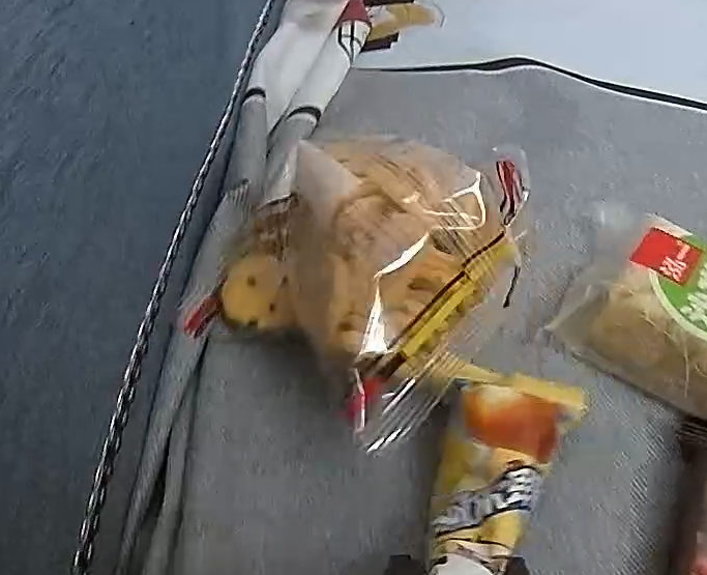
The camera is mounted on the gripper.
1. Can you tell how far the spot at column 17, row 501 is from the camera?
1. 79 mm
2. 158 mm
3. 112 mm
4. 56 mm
3
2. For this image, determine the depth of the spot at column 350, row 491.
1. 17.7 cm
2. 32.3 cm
1
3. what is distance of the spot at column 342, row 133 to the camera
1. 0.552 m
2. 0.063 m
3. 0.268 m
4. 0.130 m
3
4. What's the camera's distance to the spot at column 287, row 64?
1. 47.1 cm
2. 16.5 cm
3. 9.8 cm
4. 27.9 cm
4
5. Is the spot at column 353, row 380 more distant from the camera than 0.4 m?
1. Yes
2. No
2
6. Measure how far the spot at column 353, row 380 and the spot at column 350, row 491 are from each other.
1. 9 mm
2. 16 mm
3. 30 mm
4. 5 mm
3
